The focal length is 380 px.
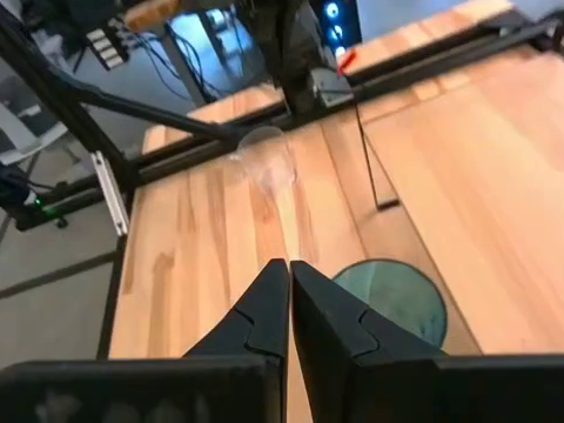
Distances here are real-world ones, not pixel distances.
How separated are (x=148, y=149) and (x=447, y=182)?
2.031 feet

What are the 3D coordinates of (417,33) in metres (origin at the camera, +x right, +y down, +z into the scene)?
(0.254, -0.335, 0.732)

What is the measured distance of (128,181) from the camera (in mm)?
722

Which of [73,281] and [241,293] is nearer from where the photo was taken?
[241,293]

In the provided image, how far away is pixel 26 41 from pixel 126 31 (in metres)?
1.253

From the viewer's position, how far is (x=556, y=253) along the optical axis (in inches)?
10.74

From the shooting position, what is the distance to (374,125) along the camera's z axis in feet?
1.365

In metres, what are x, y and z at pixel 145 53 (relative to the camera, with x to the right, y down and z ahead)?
(-0.637, -0.735, 1.739)

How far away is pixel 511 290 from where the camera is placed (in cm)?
26.7

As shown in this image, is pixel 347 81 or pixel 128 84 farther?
pixel 128 84

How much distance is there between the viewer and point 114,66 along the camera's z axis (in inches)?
66.90

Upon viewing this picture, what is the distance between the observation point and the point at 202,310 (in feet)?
1.660

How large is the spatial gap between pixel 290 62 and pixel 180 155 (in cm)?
27.7

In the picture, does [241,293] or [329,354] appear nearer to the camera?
[329,354]

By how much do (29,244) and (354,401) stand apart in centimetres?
257.5

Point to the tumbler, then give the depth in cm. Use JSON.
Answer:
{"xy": [268, 162], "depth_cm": 65.2}

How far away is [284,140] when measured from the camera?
0.674m

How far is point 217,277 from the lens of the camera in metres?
0.532
